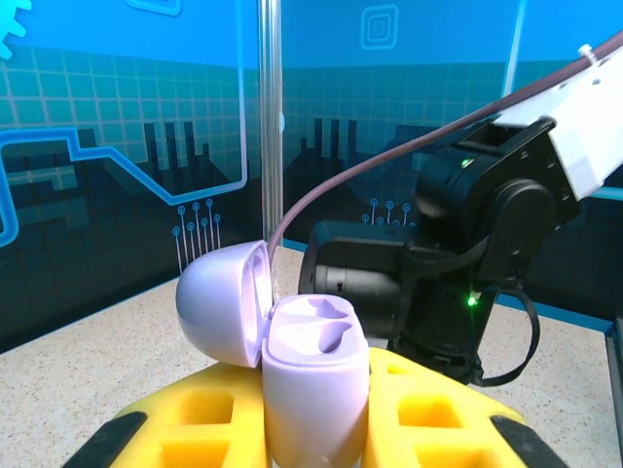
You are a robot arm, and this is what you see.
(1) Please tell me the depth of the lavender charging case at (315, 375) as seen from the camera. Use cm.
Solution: 6.1 centimeters.
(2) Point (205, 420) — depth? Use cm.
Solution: 6.8 centimeters.
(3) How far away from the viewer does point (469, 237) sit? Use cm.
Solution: 20.6 centimeters.
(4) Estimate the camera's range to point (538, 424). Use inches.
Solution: 16.4 inches.
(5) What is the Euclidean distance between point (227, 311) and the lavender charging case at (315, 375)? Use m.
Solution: 0.019 meters.
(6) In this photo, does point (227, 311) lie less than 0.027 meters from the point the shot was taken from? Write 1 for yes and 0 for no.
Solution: 0
